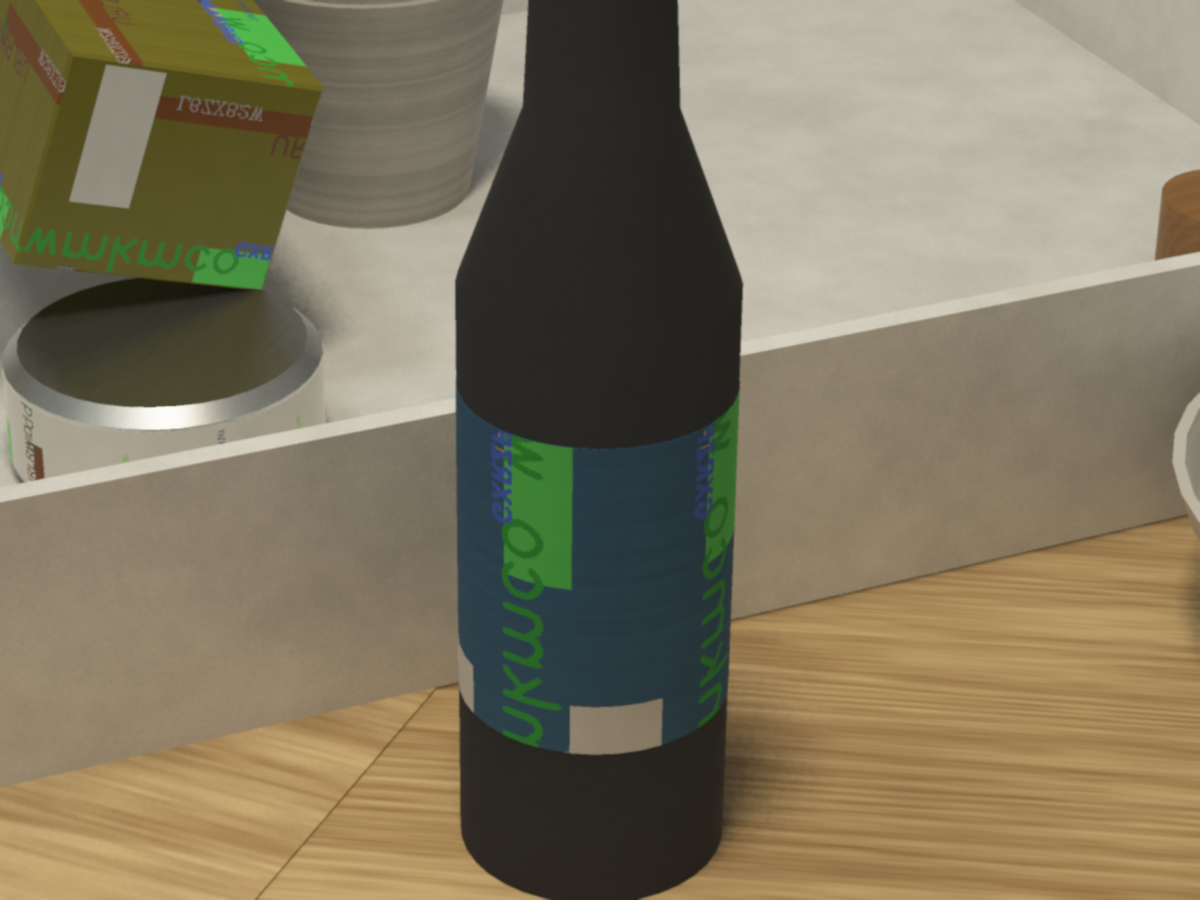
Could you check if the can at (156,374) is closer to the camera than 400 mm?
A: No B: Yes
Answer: A
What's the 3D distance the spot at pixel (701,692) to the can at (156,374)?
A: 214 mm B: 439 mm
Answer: A
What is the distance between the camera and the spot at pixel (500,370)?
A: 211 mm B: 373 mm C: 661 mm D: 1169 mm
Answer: C
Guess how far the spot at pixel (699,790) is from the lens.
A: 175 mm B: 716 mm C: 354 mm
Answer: B
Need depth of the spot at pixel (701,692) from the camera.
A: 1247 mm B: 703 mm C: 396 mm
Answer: B
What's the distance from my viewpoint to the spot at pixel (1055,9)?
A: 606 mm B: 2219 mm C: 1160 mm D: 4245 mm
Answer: C
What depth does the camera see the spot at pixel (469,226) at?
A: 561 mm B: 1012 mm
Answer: B
